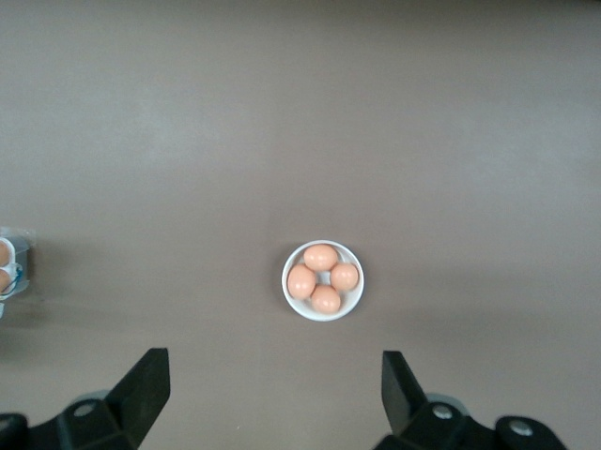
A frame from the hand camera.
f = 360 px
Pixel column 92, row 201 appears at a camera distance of 57.1 cm.
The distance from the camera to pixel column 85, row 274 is 58.7 cm.
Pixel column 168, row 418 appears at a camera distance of 61.2 cm.
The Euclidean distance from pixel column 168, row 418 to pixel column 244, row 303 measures 24.5 cm.
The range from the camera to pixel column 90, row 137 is 55.8 cm.
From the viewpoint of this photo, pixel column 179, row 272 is 58.1 cm away.
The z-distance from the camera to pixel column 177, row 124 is 55.2 cm.
